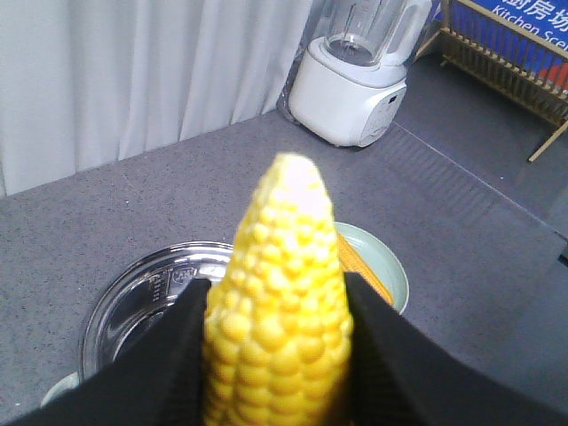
Query: Hey, which is nearer the camera, pixel column 118, row 79 or pixel column 295, row 247?
Result: pixel column 295, row 247
Query: Depth check: which is nearer the camera, pixel column 446, row 335 or pixel column 182, row 309?
Result: pixel column 182, row 309
Query: Pixel column 27, row 13 or pixel column 196, row 344, farther from camera?
Result: pixel column 27, row 13
Query: How far is pixel column 85, row 304 from where the picture was taken? Use millimeters. A rough figure will do.
Result: 559 mm
Query: Tell me the distance between pixel column 118, row 79 and pixel column 196, row 344. Use millimeters. A rough figure will do.
Result: 654 mm
Query: Measure the straight-line distance from pixel column 446, row 335 to pixel column 27, row 13. Use millimeters. A rough figure will do.
Result: 709 mm
Query: What's the as-the-crow-flies distance from pixel column 295, row 247 to pixel column 182, row 309? Use millimeters. A rough figure will do.
Result: 30 mm
